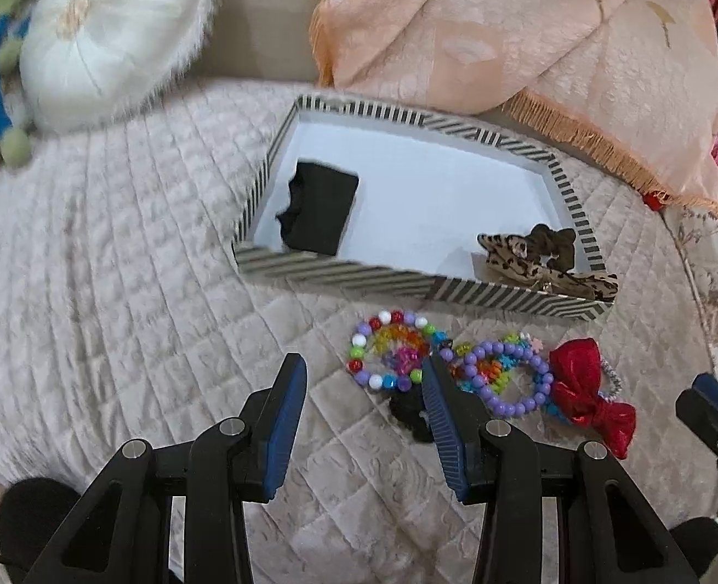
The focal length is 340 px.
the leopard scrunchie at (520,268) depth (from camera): 10.4 inches
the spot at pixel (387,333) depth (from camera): 9.2 inches
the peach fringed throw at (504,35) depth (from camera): 12.6 inches
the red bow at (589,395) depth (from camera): 7.9 inches
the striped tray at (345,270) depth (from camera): 9.1 inches
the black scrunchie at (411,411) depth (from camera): 7.7 inches
